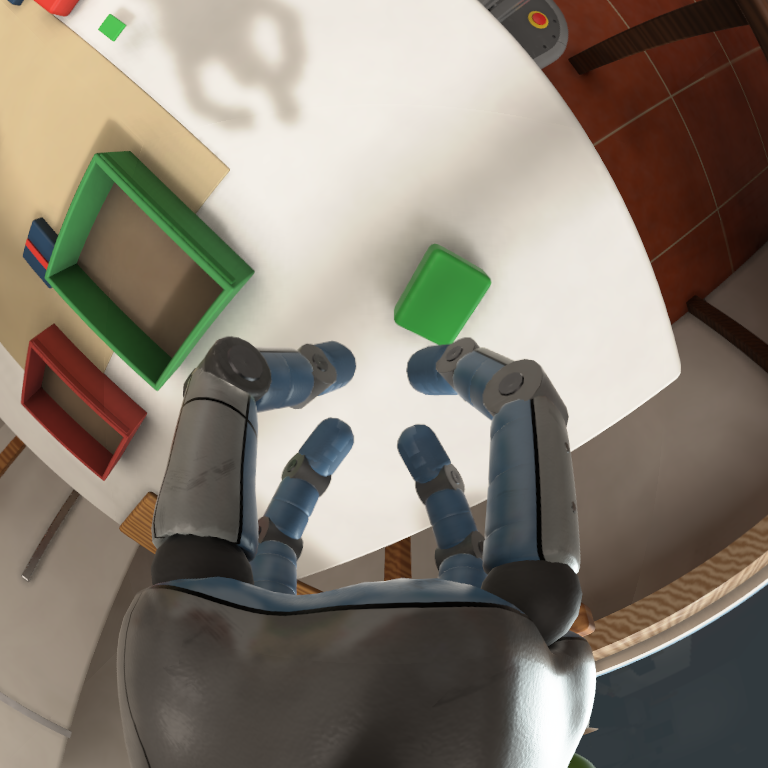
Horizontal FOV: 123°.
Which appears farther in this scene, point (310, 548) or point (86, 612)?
point (86, 612)

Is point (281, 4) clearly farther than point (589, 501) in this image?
No

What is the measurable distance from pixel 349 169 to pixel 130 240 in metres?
0.19

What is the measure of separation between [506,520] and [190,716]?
5.0 cm

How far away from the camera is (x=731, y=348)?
78.9 centimetres

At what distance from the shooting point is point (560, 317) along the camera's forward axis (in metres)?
0.27

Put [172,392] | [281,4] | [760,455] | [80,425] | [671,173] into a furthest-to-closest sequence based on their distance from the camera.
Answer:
[671,173]
[760,455]
[80,425]
[172,392]
[281,4]

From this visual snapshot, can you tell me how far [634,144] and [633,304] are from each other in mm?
988

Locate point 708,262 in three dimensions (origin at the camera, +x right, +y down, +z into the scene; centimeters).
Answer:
(123.4, -46.2, 89.9)

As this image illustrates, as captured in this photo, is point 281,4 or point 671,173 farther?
point 671,173

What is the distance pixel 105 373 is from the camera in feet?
1.02

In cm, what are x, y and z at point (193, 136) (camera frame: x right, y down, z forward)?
(-14.1, -18.3, 19.3)

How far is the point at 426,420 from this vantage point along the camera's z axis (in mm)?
332

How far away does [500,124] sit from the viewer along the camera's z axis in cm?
19.1

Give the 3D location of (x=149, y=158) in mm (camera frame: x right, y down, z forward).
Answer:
(-184, -177, 197)

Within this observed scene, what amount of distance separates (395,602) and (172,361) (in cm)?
28.1

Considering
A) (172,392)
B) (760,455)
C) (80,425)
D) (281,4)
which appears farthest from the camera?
(760,455)

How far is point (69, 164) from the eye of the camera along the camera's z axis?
0.19m

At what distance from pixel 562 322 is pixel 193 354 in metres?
0.33

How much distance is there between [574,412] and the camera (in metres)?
0.32

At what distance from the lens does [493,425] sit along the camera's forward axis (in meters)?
0.07

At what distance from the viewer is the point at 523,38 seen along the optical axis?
45.8cm

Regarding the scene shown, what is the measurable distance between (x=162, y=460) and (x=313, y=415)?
0.23 m
